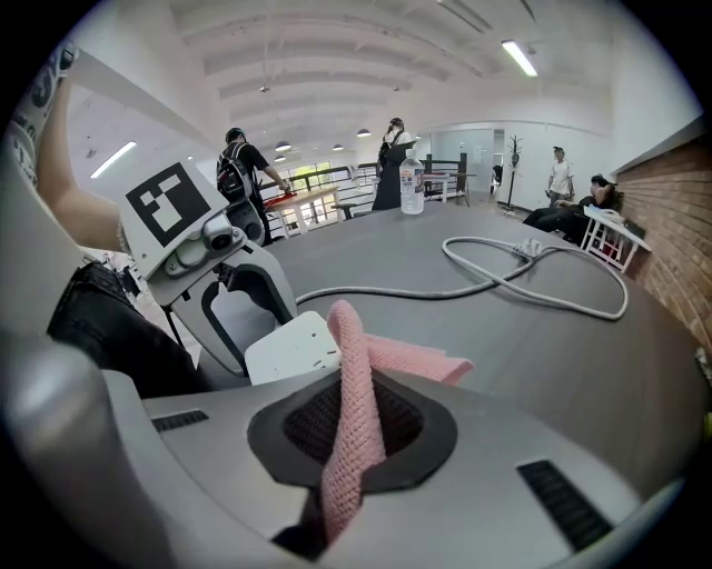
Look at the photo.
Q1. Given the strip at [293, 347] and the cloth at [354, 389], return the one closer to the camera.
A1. cloth

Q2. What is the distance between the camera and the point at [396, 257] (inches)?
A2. 11.8

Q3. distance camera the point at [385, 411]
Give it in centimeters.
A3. 7.0

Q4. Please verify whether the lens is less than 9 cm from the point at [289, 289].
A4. no

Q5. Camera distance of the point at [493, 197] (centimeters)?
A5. 376.0

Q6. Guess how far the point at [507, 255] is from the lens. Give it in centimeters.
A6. 25.8

